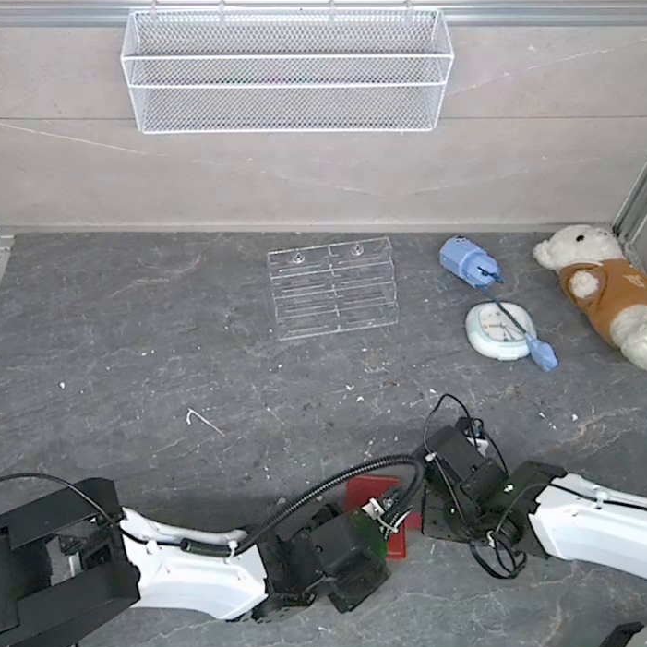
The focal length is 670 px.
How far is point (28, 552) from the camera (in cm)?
48.1
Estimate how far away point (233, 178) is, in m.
1.182
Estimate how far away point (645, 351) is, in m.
0.931
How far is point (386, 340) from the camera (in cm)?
107.9
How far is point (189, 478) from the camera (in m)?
0.931
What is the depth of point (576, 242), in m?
1.111
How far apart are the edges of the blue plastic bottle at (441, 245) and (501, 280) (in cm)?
11.6
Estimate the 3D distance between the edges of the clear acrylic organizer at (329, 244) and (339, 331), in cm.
14.2
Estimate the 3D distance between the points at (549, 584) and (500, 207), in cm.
66.1
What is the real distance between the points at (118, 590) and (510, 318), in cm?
78.2
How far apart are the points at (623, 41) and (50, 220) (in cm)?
99.5
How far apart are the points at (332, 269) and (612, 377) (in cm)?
46.5
